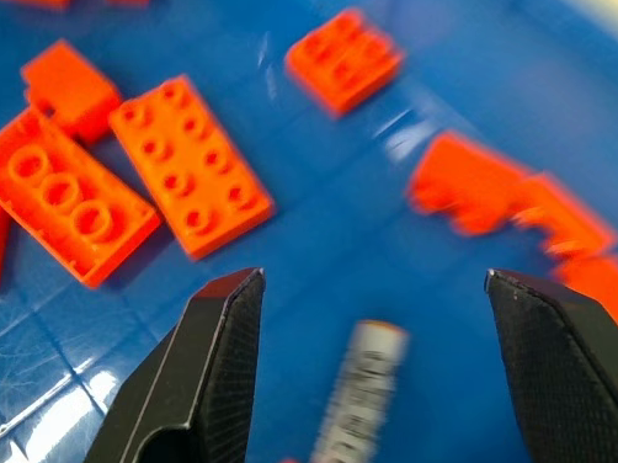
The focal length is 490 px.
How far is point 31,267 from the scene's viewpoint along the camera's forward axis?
160mm

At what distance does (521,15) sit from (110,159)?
16.0 centimetres

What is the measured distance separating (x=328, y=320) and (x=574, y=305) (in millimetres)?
84

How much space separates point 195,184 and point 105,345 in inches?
2.35

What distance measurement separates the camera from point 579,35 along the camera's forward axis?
175 millimetres

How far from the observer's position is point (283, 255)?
16.1 centimetres

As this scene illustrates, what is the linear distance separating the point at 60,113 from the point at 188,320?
131 mm

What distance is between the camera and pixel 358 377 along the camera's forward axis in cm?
14.0

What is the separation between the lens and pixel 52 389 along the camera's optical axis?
14.7cm

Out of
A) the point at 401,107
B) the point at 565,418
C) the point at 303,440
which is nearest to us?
the point at 565,418

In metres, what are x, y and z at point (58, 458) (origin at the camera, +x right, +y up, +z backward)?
(-0.074, -0.067, -0.139)

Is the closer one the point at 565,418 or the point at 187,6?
the point at 565,418

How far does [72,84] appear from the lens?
17.5 cm

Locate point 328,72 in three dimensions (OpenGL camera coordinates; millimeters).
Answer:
(7, 58, -178)

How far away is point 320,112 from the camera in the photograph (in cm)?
18.2

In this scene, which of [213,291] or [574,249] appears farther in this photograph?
[574,249]

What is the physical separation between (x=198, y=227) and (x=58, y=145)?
6.1cm

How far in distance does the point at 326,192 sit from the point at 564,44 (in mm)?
100

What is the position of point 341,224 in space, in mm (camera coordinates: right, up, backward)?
(11, 2, -166)

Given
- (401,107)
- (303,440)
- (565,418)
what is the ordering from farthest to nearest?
(401,107), (303,440), (565,418)

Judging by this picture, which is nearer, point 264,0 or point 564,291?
point 564,291

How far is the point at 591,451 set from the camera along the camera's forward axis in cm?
6.3

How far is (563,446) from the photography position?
0.07m
